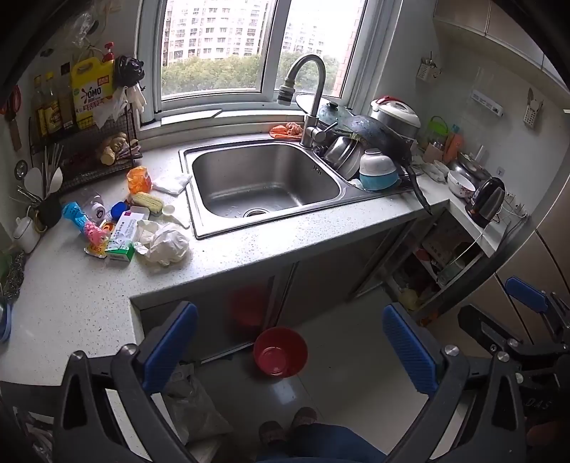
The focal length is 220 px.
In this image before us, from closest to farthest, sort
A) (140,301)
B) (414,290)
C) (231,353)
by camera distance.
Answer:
(140,301) → (231,353) → (414,290)

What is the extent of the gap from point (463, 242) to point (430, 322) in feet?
1.56

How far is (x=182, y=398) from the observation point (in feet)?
1.92

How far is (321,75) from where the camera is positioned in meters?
0.55

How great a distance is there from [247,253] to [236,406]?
2.727 feet

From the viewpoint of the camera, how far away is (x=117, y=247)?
1.025 feet

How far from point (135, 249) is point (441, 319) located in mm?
1271

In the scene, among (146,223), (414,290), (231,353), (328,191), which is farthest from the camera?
(414,290)

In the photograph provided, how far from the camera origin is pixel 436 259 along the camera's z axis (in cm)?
95.0

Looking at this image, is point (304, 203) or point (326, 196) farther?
point (304, 203)

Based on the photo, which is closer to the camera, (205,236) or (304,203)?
(205,236)

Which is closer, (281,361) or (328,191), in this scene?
(328,191)

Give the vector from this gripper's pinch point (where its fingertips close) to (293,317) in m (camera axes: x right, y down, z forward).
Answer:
(0.022, 0.303, 0.762)

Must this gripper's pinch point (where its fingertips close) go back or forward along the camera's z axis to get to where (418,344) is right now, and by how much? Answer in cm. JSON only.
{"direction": "back", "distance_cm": 5.9}

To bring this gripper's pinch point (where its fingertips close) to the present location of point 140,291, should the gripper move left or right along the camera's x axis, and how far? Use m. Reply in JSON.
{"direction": "left", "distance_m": 0.249}

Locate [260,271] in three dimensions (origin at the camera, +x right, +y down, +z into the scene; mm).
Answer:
(-53, 63, 409)

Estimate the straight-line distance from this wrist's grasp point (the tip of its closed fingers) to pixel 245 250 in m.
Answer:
0.28

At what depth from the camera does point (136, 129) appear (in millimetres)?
525

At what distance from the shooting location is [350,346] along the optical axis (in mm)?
1039

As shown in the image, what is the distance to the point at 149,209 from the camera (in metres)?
0.40

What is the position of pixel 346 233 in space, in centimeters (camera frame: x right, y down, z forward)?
(13.1, -1.2, 47.6)

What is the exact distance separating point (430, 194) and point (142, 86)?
44.83 inches

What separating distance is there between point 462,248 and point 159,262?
1.23m

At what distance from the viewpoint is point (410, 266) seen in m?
1.18

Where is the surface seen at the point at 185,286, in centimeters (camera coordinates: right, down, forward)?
(-17.5, 8.1, 33.4)

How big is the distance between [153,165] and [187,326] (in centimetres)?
62.6

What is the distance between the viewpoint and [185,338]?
0.10m
